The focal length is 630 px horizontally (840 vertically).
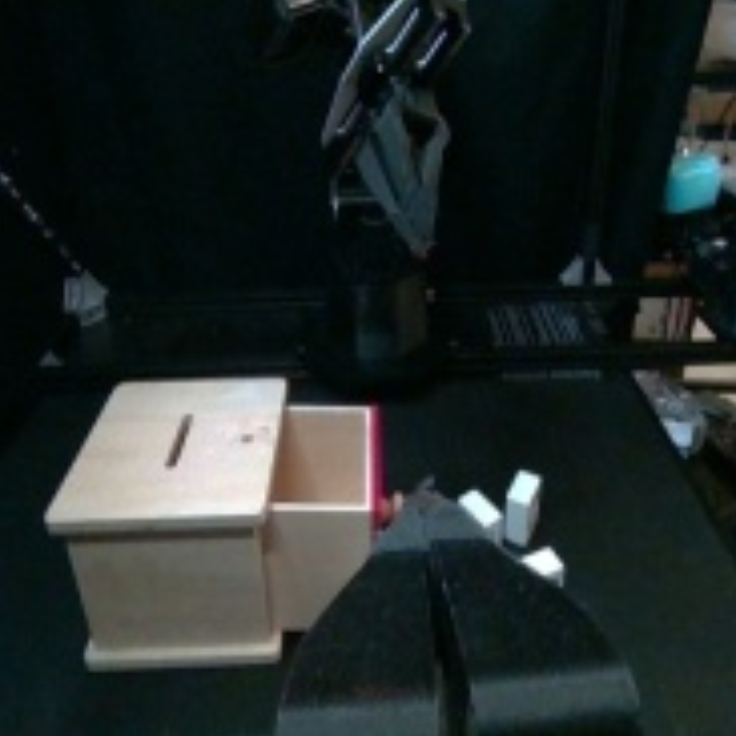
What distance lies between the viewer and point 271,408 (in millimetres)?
502

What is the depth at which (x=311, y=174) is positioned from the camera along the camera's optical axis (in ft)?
2.874

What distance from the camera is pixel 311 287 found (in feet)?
3.007

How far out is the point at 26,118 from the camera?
2.591 feet

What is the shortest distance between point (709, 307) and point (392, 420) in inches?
17.76

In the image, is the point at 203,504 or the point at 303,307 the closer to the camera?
the point at 203,504

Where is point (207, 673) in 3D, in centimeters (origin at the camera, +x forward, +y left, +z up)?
(45.9, 11.8, -16.8)

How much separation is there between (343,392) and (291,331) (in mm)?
145

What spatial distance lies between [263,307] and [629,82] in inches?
21.86

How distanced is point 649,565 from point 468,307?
0.409 metres

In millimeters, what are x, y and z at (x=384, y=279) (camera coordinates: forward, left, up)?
(698, -19, 72)

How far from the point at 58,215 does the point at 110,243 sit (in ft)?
0.231

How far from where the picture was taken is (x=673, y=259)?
3.167 ft

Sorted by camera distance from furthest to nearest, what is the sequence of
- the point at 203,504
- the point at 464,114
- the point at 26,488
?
the point at 464,114 > the point at 26,488 > the point at 203,504

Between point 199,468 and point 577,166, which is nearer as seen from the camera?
point 199,468

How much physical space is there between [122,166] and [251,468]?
0.544 metres

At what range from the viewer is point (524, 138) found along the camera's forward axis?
33.62 inches

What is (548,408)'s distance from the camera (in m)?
0.685

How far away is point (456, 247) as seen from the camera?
0.905 m

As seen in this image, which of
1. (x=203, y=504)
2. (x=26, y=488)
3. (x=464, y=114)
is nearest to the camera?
(x=203, y=504)

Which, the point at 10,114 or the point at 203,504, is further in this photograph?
the point at 10,114

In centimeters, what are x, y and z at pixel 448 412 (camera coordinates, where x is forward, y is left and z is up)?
(68.6, -8.8, -3.7)

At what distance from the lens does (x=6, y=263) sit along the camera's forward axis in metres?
0.739
